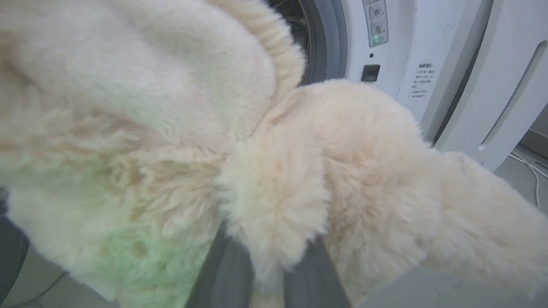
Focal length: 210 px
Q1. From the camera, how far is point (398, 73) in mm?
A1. 267 mm or so.

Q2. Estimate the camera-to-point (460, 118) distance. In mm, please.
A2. Roughly 542 mm.

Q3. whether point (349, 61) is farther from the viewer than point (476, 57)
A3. No.

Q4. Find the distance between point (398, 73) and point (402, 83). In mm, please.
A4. They're about 14 mm apart.

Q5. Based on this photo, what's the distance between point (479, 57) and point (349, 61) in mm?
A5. They're about 453 mm apart.

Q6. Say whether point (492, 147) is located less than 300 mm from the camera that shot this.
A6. No.

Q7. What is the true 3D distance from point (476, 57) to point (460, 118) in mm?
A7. It comes to 157 mm.

